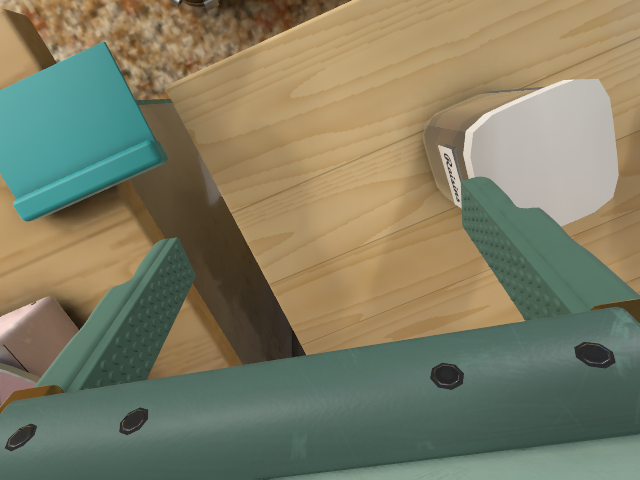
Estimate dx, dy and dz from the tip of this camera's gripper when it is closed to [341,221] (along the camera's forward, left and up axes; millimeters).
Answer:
(264, -24, 17)

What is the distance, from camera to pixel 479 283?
18.08 inches

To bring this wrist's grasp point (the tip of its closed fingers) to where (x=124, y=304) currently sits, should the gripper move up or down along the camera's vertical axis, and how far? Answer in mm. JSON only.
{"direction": "down", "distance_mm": 23}

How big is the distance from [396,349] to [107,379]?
8.0 centimetres

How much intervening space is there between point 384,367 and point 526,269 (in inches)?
2.24

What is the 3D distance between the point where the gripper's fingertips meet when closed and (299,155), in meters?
0.250

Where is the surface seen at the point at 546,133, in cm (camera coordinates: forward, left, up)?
(27.6, -16.3, 7.7)

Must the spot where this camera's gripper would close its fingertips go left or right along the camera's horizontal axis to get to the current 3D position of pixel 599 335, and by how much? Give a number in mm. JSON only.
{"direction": "right", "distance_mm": 42}

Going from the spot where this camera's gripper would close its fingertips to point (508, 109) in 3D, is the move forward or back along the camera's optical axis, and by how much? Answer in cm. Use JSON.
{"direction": "forward", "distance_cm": 11.6}

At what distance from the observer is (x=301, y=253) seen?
16.76 inches

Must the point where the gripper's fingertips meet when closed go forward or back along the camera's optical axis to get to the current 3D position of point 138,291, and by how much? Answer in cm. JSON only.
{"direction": "back", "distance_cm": 2.9}

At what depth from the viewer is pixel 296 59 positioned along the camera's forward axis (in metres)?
0.357

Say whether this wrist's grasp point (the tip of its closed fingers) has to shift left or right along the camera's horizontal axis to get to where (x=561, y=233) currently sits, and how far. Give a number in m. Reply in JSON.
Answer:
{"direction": "right", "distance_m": 0.064}

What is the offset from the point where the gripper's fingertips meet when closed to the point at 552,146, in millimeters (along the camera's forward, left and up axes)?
(127, -170, 65)

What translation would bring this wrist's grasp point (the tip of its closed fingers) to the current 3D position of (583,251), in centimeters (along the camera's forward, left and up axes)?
(-6.0, -6.4, -0.6)

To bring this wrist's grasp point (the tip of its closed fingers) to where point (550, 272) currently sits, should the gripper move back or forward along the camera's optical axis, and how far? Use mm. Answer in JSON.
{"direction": "back", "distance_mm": 63}

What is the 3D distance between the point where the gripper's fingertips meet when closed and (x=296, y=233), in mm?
266

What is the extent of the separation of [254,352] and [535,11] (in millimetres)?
579

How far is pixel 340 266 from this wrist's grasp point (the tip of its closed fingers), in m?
0.286

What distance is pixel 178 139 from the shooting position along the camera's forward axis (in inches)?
27.79
